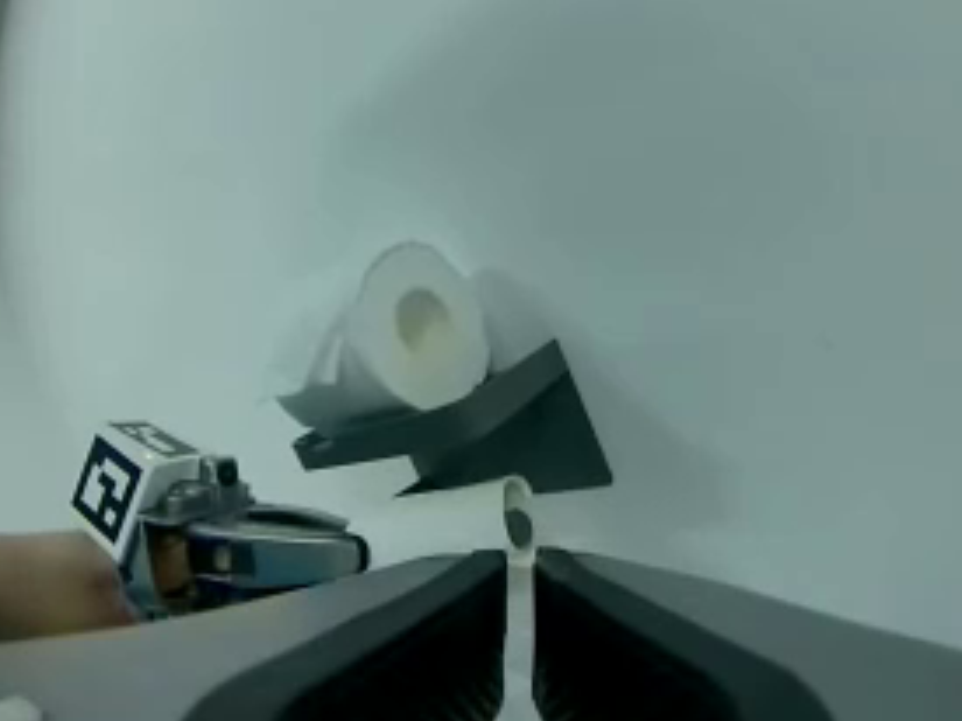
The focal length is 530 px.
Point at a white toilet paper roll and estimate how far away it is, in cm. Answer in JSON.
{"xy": [411, 344], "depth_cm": 27.8}
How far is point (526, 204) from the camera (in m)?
0.299
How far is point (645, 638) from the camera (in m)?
0.071
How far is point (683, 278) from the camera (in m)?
0.261
